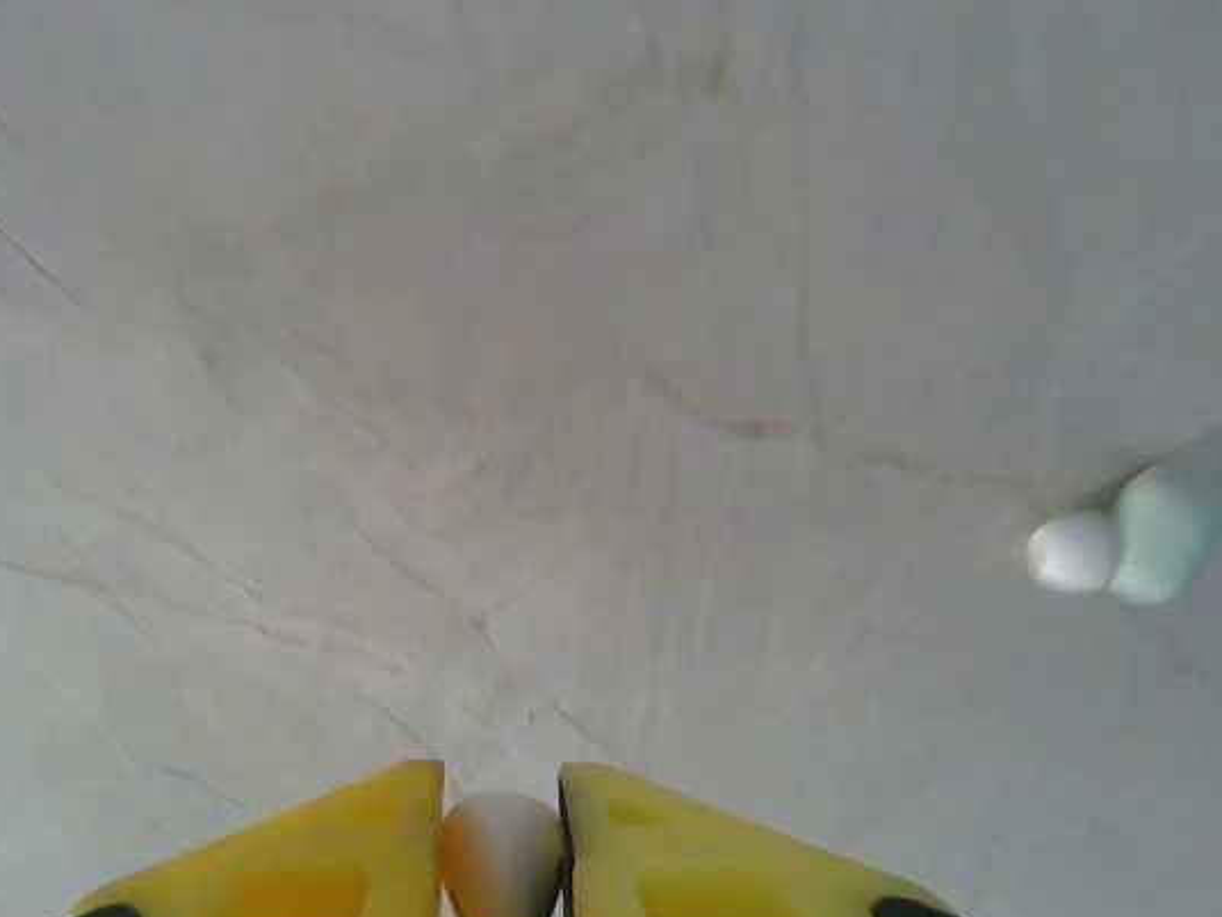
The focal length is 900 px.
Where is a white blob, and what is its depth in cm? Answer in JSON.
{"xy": [1074, 548], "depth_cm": 13.9}
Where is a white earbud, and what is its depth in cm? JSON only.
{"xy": [502, 840], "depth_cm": 7.9}
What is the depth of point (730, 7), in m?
0.130
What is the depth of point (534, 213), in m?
0.138
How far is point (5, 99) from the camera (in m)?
0.137
